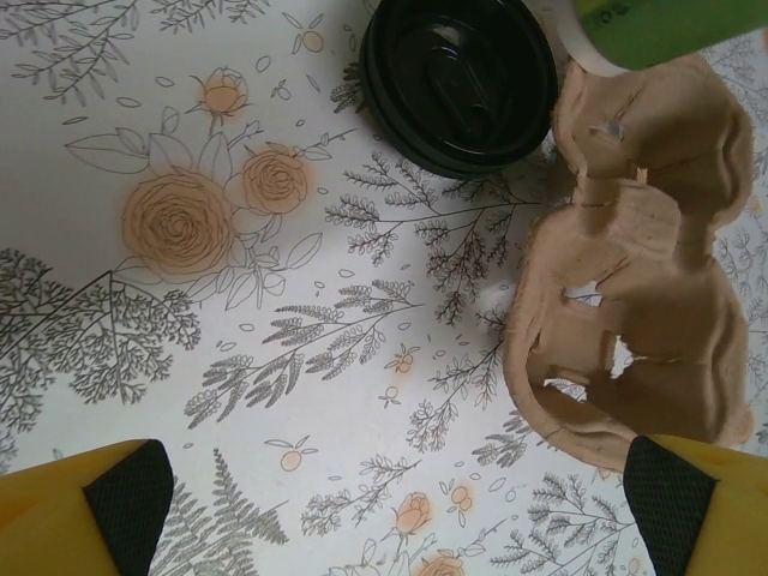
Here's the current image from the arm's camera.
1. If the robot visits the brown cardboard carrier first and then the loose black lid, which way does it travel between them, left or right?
left
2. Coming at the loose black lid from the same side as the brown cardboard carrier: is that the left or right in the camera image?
right
